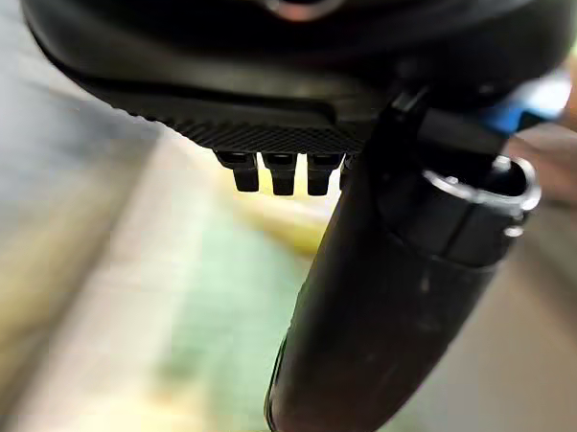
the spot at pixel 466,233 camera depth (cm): 5.3
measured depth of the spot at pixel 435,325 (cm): 6.5
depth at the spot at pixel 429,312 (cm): 6.3
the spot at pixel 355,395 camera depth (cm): 8.1
